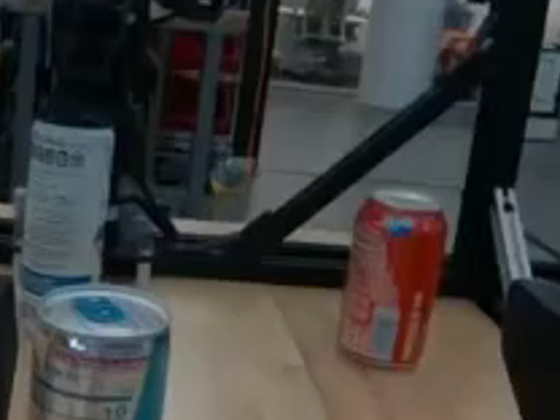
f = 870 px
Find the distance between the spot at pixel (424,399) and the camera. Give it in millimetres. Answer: 612 mm
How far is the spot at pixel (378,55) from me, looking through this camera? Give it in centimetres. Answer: 460.1 cm
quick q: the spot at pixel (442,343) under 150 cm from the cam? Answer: yes
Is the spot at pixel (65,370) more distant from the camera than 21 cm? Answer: yes
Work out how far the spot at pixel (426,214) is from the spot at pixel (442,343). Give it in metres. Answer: 0.139 m
